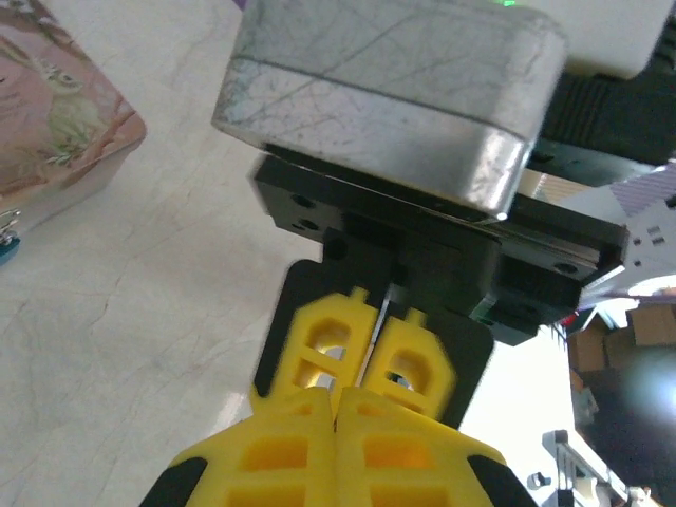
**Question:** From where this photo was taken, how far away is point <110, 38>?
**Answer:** ~419 mm

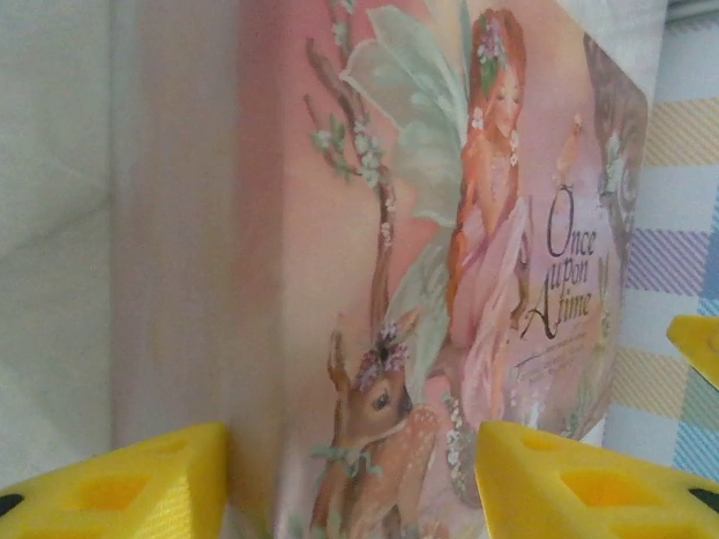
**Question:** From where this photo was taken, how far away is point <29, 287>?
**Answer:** ~121 mm

